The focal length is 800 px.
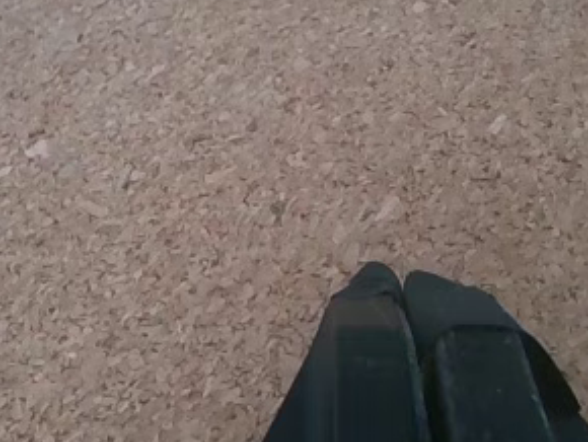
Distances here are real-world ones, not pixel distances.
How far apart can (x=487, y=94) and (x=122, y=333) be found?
0.235ft

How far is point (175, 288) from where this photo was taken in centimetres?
11.5

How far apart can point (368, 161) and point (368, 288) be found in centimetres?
3.4

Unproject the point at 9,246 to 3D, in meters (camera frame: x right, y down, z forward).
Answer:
(-0.044, 0.004, 0.124)

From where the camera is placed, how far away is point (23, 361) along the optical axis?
0.109m

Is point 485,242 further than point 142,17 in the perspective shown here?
No

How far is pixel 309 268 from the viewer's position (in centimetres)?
11.4

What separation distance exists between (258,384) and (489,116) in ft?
0.198

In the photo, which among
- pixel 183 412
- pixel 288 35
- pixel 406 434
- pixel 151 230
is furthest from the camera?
pixel 288 35

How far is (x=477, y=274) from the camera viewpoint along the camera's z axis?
0.110m

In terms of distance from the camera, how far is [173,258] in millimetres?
119

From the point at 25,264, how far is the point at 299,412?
6.0 cm

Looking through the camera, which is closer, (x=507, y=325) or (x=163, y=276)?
(x=507, y=325)

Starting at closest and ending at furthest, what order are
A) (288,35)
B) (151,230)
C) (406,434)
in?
(406,434) < (151,230) < (288,35)

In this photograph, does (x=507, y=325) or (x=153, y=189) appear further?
(x=153, y=189)

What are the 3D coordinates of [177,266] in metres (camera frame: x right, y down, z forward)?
(-0.017, 0.007, 0.117)

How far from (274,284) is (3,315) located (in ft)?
0.128

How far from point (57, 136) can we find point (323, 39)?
5.1cm

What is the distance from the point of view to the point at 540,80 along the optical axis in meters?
0.135

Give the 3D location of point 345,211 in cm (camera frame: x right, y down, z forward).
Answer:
(0.8, -0.1, 12.1)

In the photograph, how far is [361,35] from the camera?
149 mm

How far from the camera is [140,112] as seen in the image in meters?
0.141

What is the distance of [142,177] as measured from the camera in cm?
13.0
